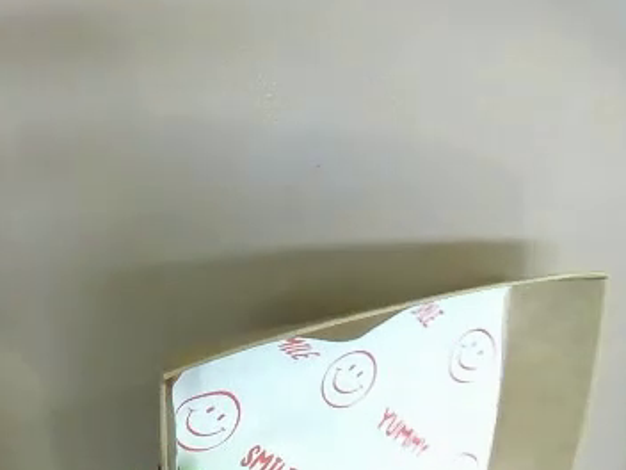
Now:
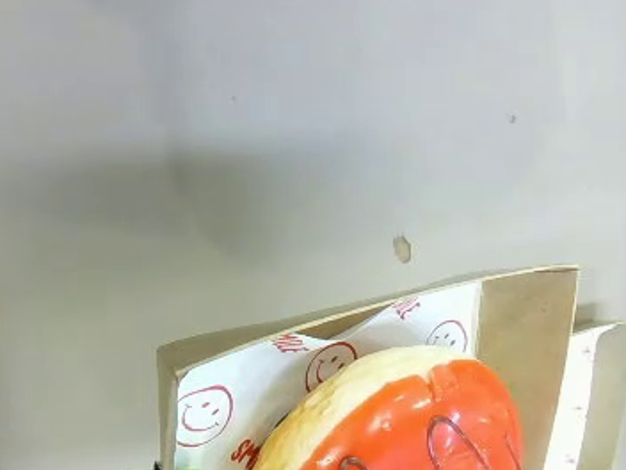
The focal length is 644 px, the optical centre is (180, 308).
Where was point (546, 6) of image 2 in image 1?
out of view
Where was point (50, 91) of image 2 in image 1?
out of view
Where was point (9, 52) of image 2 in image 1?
out of view
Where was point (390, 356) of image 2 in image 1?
moved
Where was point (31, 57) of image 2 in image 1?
out of view
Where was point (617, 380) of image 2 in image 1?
out of view
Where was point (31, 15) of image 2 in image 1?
out of view
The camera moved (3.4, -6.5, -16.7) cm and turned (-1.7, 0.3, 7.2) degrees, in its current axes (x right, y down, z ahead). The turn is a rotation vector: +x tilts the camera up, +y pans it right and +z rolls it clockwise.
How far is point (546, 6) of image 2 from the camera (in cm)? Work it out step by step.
In image 1: out of view, so can't triangulate
Depth by eye ≈ 30.4 cm
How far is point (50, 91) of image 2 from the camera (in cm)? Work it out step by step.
In image 1: out of view, so can't triangulate
Depth by eye ≈ 28.7 cm
